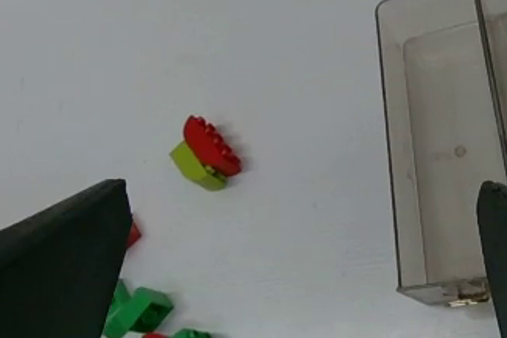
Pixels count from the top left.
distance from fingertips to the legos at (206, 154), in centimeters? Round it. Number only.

39

